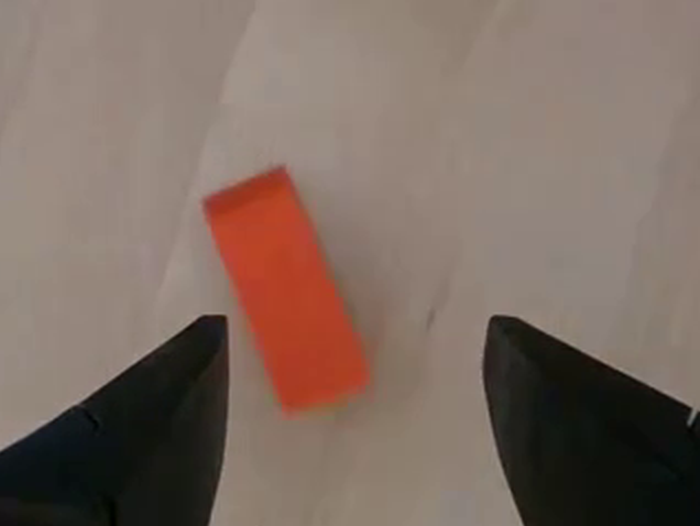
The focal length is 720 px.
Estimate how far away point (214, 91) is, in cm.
15.9
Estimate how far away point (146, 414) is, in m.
0.07
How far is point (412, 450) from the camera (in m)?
0.15
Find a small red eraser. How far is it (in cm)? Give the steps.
Position in the image: (287, 289)
Edges: (240, 180), (333, 404)
Size in pixels = √((333 − 240)² + (404 − 180)²) = 243 px
True size ≈ 5.1 cm
Depth = focal length × true size ÷ size in pixels = 720 × 5.1 ÷ 243 = 15.1 cm
